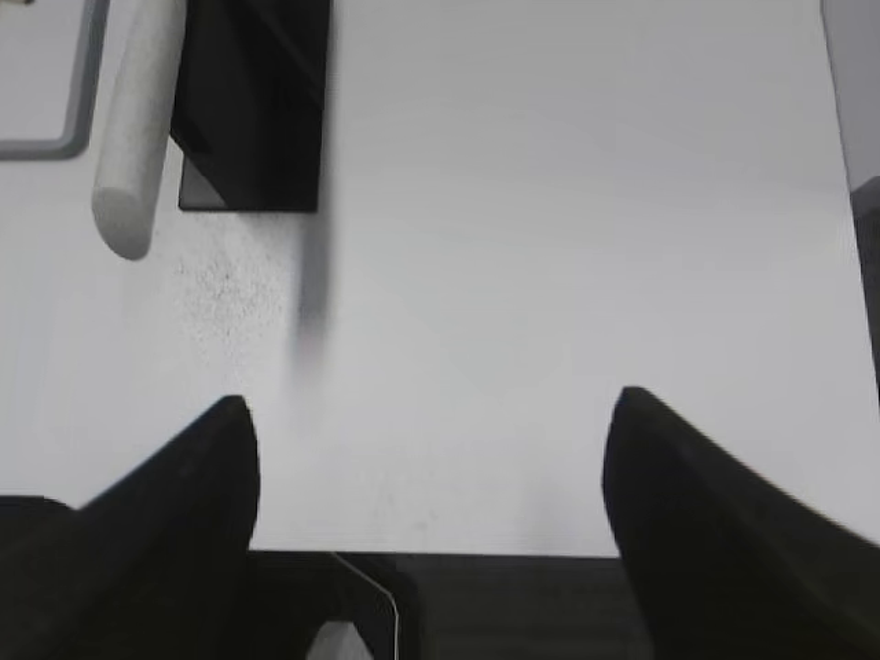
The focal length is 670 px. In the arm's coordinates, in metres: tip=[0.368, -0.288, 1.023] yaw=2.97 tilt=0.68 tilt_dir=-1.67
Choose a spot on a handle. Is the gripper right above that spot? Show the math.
Handle: pixel (142, 106)
Where the gripper would land: (456, 468)
Gap right in the picture: about -0.108 m
Gap up in the picture: about 0.125 m
Picture right, in the arm's axes = (cos(yaw), sin(yaw)) = (cos(2.97), sin(2.97)) = (-0.985, 0.171)
Picture up, in the arm's axes = (-sin(yaw), cos(yaw)) = (-0.171, -0.985)
Move = gap right * picture right + gap up * picture up = -0.108 * (-0.985, 0.171) + 0.125 * (-0.171, -0.985) = (0.085, -0.142) m
Goal = tip + move = (0.368, -0.288) + (0.085, -0.142) = (0.453, -0.430) m
Distance to move = sqrt(0.085^2 + (-0.142)^2) = 0.165 m
Lined up (within 0.02 m)? 0.165 >= 0.02, so no
